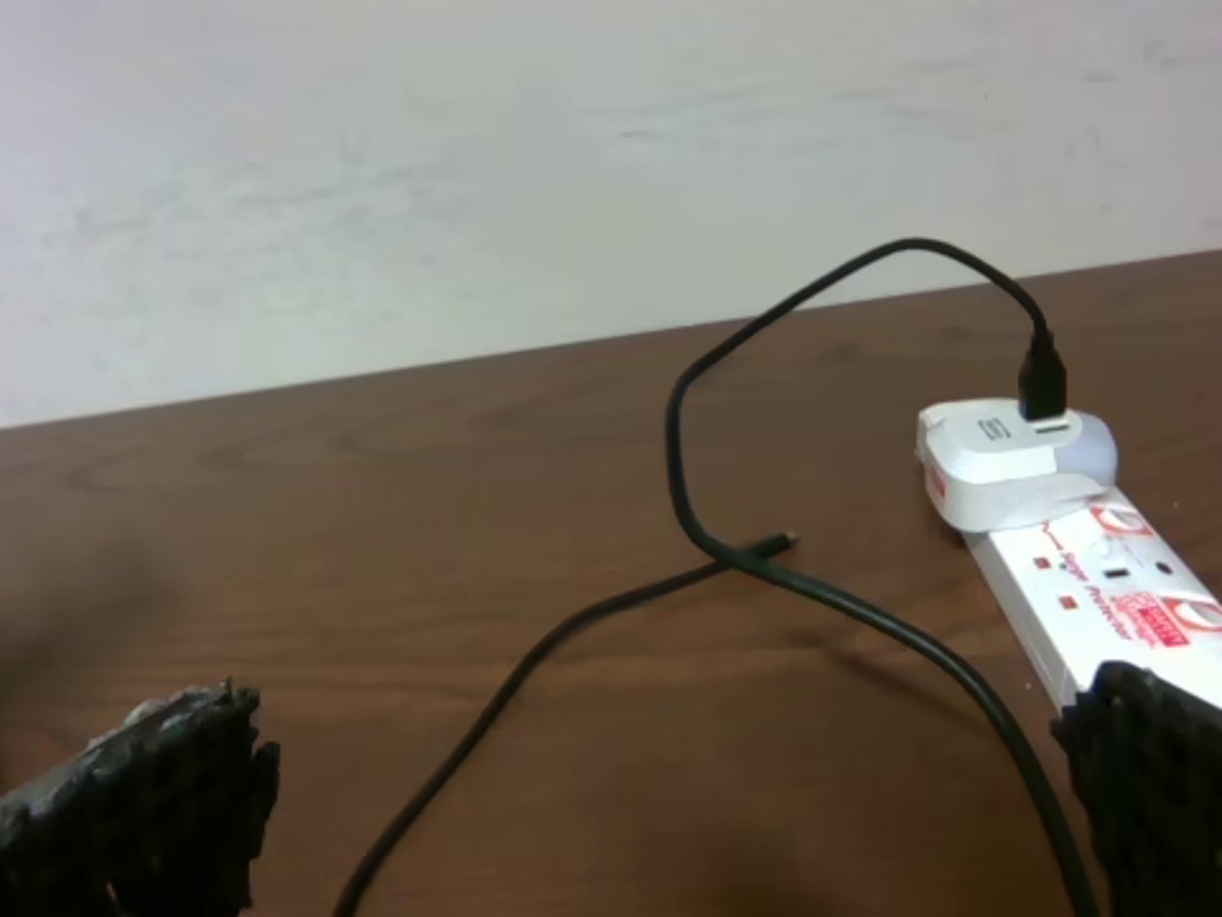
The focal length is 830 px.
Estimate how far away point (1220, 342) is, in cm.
47.3
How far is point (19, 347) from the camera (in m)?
0.631
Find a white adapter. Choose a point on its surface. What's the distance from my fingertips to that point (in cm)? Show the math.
Where the fingertips would meet: pixel (642, 758), depth ≈ 9.5 cm
White adapter: pixel (1017, 469), depth ≈ 31.6 cm
Ahead = object depth − fingertip depth = 31.6 − 9.5 = 22.1 cm
Right of the fingertips ≈ 14.3 cm
Down from the fingertips ≈ -2.9 cm
Total distance = √(ahead² + right² + down²) = √(22.1² + 14.3² + (-2.9)²) = 26.5 cm
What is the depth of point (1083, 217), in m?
0.571
